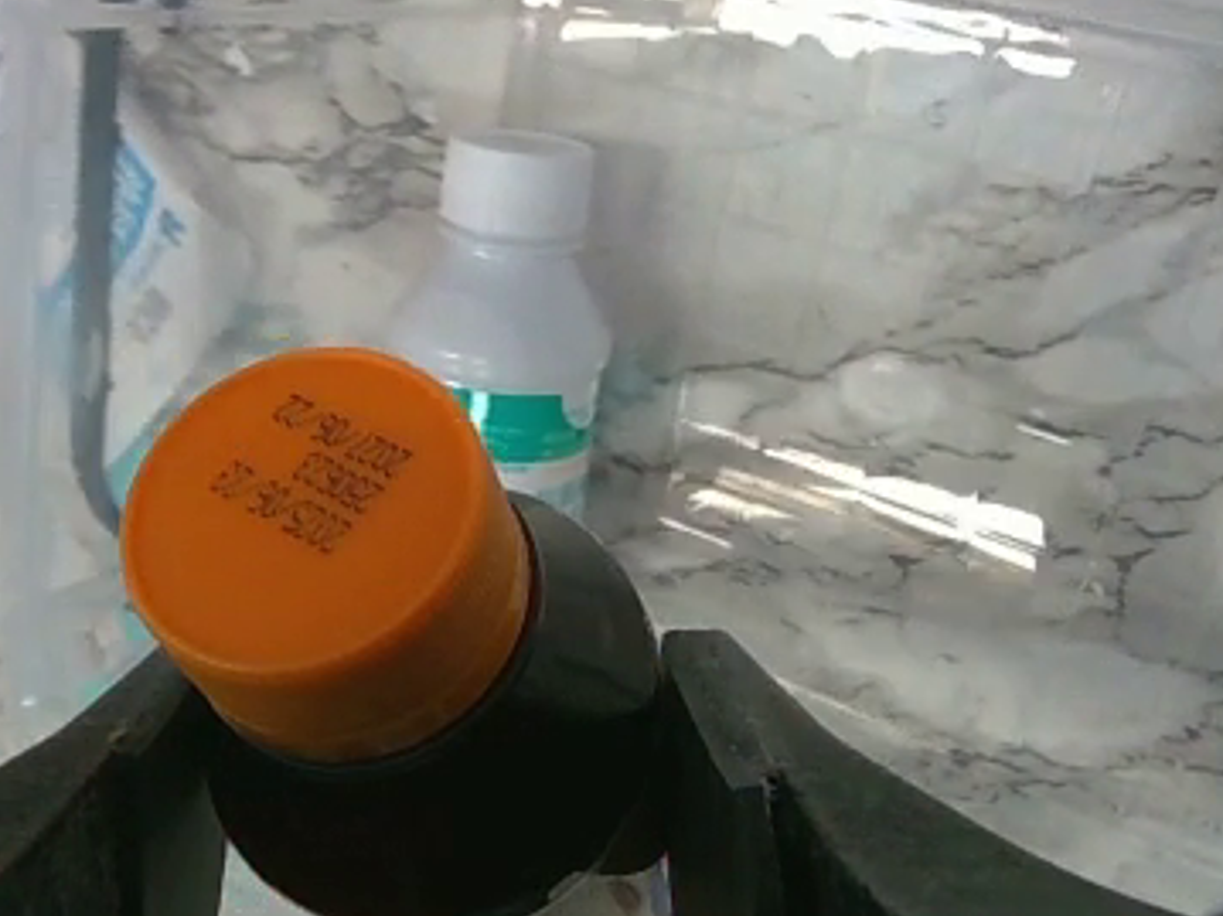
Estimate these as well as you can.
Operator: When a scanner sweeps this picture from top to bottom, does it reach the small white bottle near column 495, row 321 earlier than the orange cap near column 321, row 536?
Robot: yes
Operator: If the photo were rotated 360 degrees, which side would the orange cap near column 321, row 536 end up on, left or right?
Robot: left
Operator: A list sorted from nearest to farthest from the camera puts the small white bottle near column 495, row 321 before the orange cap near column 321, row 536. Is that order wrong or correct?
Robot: wrong
